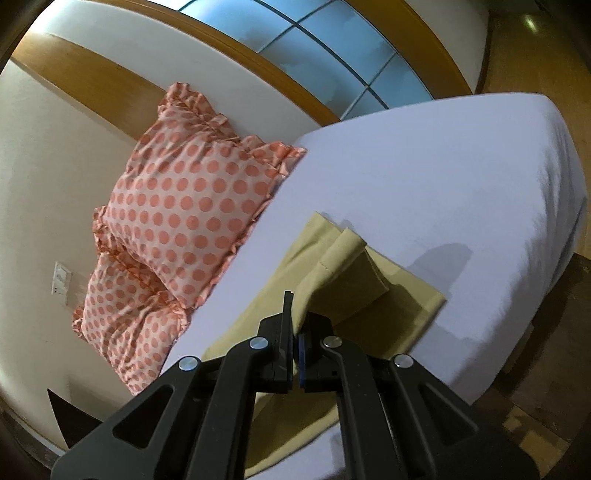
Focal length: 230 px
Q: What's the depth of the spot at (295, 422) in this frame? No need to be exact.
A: The spot at (295, 422) has a depth from the camera of 12 cm.
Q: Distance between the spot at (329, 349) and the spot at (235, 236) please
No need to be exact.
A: The Euclidean distance from the spot at (329, 349) to the spot at (235, 236) measures 39 cm.
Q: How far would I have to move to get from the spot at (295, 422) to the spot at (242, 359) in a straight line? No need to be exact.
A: A straight line from the spot at (295, 422) to the spot at (242, 359) would be 10 cm long.
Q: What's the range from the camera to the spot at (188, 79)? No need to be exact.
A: The distance between the lens and the spot at (188, 79) is 47 cm.
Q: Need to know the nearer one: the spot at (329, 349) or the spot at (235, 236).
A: For the spot at (329, 349) versus the spot at (235, 236), closer to the camera is the spot at (329, 349).
